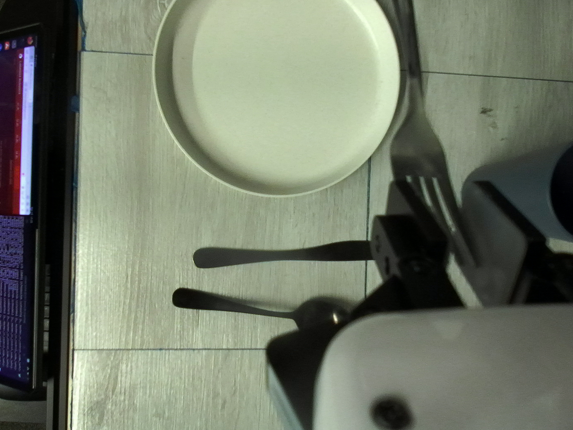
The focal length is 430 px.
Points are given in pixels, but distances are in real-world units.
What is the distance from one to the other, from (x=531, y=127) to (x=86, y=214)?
498mm

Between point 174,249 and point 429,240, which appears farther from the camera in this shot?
point 174,249

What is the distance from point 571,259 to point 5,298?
0.48m

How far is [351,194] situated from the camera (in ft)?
1.55

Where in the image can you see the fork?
[417, 143]

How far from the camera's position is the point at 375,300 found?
11.5cm

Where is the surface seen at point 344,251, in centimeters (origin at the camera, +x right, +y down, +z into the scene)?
(6.3, 3.9, 47.2)

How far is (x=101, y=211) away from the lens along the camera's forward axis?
436mm

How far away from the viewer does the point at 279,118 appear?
0.46m

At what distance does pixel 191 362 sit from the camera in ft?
1.48

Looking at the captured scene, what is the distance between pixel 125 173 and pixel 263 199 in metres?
0.15

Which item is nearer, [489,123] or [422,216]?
[422,216]

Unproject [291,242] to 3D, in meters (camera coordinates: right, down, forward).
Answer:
(0.005, 0.029, 0.464)

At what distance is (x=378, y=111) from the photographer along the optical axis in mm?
464

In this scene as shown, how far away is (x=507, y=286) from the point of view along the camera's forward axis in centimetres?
13.2

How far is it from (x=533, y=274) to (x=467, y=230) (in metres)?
0.04

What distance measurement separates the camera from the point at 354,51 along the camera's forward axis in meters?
0.47

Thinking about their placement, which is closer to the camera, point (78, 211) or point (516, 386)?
point (516, 386)

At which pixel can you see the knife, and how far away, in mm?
(281, 256), 462 mm
